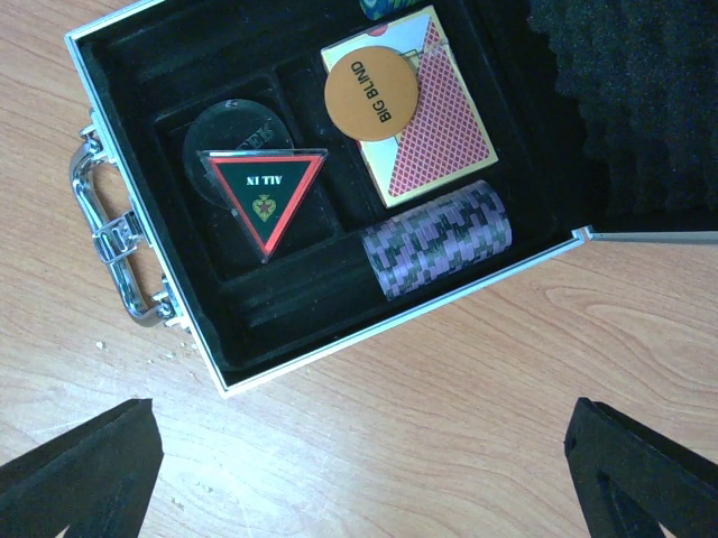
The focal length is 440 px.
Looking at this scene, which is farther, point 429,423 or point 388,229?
point 429,423

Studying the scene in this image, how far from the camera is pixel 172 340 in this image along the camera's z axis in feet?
0.84

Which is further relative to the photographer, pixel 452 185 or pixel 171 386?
pixel 171 386

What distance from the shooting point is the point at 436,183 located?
0.761ft

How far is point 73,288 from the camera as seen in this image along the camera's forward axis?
0.26 meters

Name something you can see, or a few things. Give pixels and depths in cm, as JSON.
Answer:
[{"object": "orange disc", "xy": [373, 91], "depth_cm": 22.7}, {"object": "black-red triangle", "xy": [265, 197], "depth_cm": 23.8}, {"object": "card pack", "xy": [438, 140], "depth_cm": 23.1}, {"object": "round disc", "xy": [230, 123], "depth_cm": 24.3}]

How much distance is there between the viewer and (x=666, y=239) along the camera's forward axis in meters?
0.15

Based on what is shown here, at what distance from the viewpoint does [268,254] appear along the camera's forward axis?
0.24 m

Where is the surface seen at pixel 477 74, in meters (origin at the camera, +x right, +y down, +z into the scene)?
(0.061, -0.101, 0.227)

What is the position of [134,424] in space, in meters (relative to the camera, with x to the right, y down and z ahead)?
(-0.044, 0.030, 0.084)

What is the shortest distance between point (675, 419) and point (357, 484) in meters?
0.20

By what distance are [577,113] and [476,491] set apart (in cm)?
21.7

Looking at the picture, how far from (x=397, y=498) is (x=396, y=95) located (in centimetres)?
22.9

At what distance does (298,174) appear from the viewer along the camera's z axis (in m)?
0.24

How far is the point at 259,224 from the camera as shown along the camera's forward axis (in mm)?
238

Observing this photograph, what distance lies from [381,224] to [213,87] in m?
0.12

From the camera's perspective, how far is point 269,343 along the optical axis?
0.793 ft

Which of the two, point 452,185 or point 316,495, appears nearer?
point 452,185
